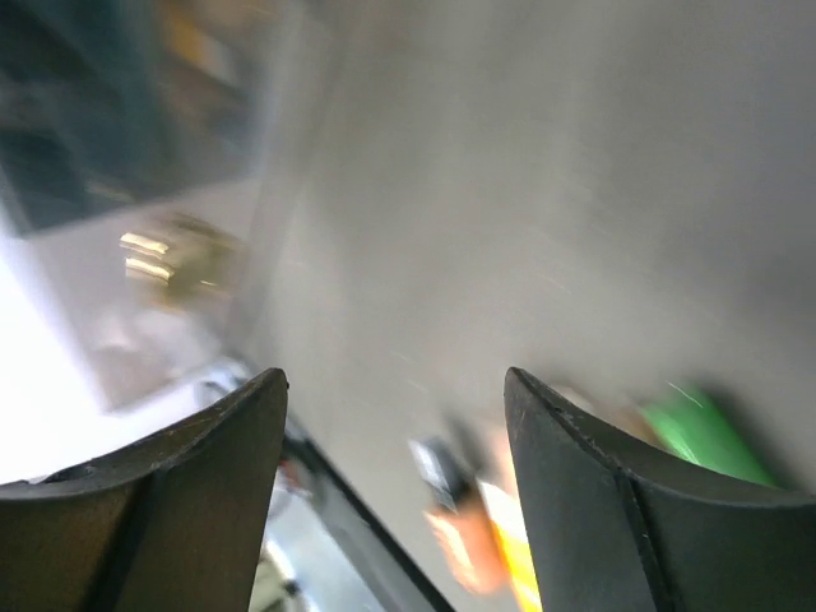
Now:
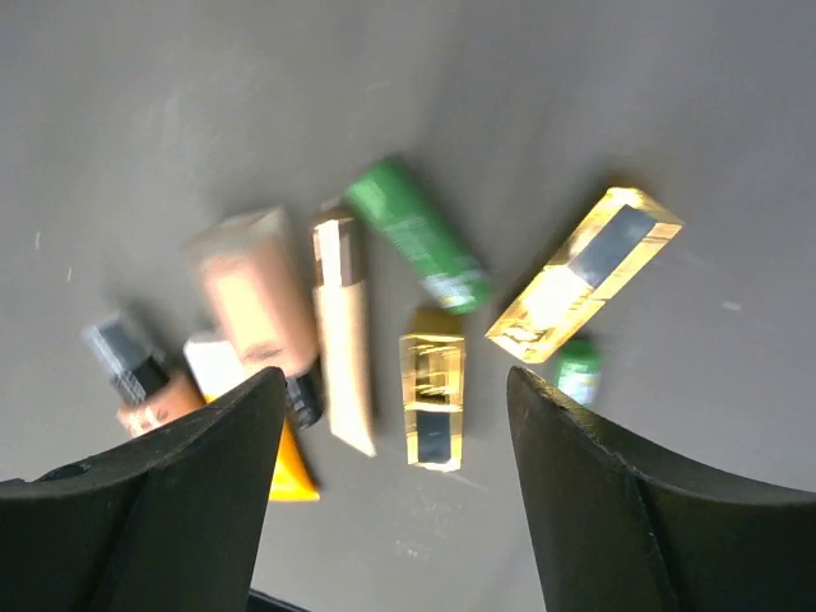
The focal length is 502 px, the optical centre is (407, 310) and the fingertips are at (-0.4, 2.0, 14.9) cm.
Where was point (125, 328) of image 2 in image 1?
[450, 452]
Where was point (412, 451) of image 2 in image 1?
out of view
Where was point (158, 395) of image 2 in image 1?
[462, 514]
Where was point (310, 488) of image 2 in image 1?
out of view
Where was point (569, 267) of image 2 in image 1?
out of view
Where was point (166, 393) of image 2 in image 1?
[467, 515]
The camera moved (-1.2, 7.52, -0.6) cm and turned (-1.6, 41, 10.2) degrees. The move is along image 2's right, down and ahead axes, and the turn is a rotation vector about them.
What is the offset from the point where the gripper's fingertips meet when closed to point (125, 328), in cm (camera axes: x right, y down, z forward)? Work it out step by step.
Same point in image 1: (450, 452)
Lens distortion: small
With the camera's turn undone = (450, 452) rotated by (1.6, -41, -10.2) degrees = (77, 490)
Disparity in y = 490 - 328 = 162 px
Pixels from centre = 490 - 310 = 180 px
Depth = (focal length * move down - pixels from centre * move ahead) / disparity = (502 * 7.52 - 180 * (-0.6)) / 162 = (3775.04 - (-108)) / 162 = 3883.04 / 162 = 24.0 cm
Right of the camera ≈ -13.7 cm
Down from the camera ≈ 0.9 cm
Offset = (right, down, depth) - fingertips = (-13.7, 0.9, 24.0) - (-0.4, 2.0, 14.9) = (-13.3, -1.1, 9.1) cm
Between the fingers? no
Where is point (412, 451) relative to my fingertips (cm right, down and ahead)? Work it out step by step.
Same point in image 1: out of view, so can't triangulate
Estimated depth ≈ 23.9 cm
Right of the camera = (x - centre x) * depth / focal length = (412 - 407) * 23.9 / 502 = 0.2 cm
Down from the camera = (y - centre y) * depth / focal length = (451 - 310) * 23.9 / 502 = 6.7 cm
Offset = (right, down, depth) - fingertips = (0.2, 6.7, 23.9) - (-0.4, 2.0, 14.9) = (0.6, 4.7, 9.0) cm
Between the fingers? no
